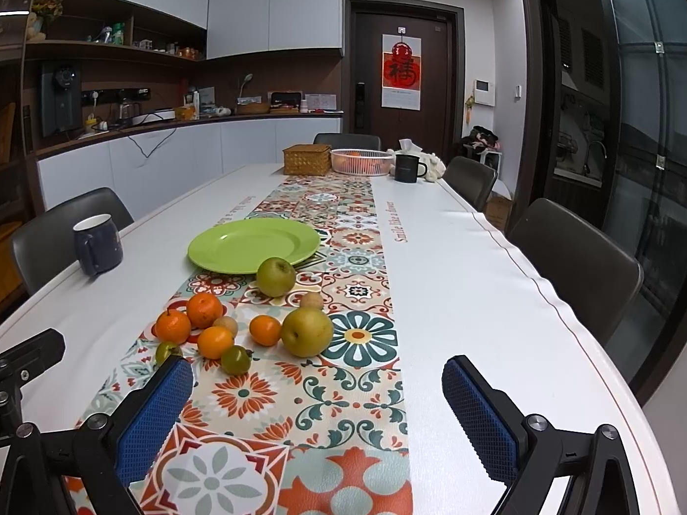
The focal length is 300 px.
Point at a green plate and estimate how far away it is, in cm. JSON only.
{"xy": [238, 246], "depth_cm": 51.0}
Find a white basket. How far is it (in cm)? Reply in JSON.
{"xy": [347, 162], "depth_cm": 108.5}
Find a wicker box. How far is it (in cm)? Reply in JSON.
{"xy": [306, 159], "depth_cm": 105.1}
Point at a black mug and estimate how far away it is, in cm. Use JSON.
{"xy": [98, 244], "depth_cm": 40.7}
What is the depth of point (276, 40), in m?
1.677
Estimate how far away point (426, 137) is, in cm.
229.8
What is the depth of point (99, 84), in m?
1.169
